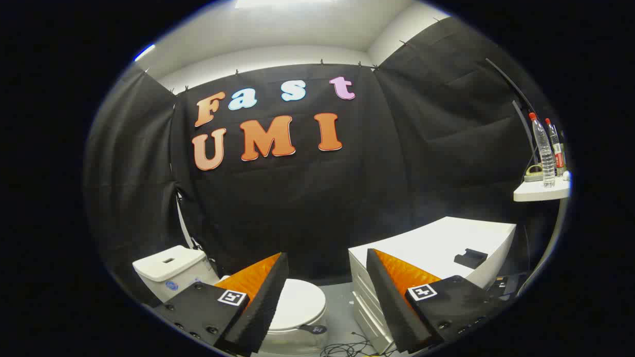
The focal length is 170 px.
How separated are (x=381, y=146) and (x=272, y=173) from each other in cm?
82.6

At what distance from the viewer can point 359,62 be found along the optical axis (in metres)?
1.24

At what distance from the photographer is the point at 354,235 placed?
114.9 centimetres

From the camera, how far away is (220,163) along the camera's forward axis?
1.12 meters

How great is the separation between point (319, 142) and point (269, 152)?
35.2 centimetres

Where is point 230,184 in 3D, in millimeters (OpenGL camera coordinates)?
(-635, -44, -1121)

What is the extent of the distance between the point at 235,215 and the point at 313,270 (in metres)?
0.79

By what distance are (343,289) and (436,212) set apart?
99.3 cm

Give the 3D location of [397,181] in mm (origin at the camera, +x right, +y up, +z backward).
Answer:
(600, -16, -1160)

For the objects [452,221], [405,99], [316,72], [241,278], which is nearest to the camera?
[241,278]

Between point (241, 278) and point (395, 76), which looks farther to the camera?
point (395, 76)

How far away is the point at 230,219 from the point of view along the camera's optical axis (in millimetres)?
1128

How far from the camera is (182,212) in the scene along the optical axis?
1.12m

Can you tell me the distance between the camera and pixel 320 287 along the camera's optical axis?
1.13m

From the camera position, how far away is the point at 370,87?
47.54 inches

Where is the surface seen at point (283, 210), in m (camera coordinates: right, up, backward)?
(-0.234, -0.250, -1.128)

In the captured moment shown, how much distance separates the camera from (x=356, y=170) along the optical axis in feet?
3.80

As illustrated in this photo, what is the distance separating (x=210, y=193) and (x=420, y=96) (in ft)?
5.88

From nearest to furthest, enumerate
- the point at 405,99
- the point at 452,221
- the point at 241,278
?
1. the point at 241,278
2. the point at 452,221
3. the point at 405,99

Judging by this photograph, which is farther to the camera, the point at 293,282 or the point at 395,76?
the point at 395,76

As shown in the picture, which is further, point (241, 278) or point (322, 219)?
point (322, 219)

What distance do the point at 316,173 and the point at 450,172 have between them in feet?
2.99

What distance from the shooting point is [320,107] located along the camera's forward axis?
45.98 inches
